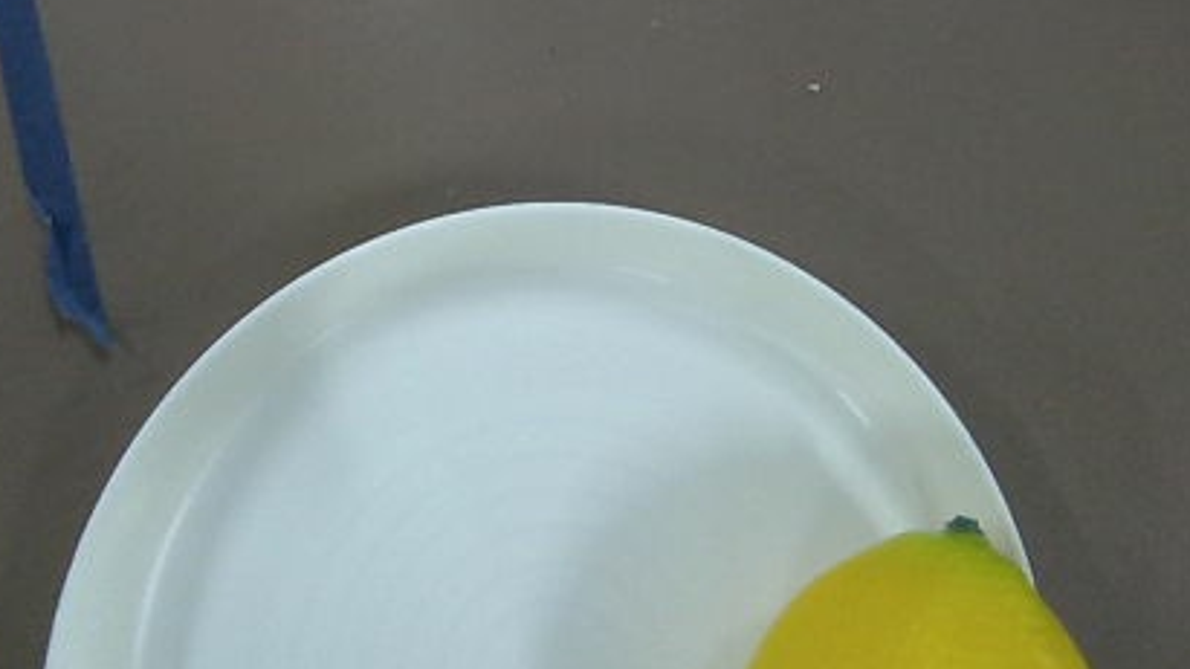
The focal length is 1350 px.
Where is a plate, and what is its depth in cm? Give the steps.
Location: (438, 560)
Opposite edges: (94, 518), (1009, 518)
Size in the image = 1009 − 94 = 915 px
True size ≈ 17.5 cm
Depth = focal length × true size ÷ size in the image = 1350 × 17.5 ÷ 915 = 25.8 cm
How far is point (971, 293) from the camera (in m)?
0.289
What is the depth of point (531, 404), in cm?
27.2
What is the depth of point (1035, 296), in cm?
29.0
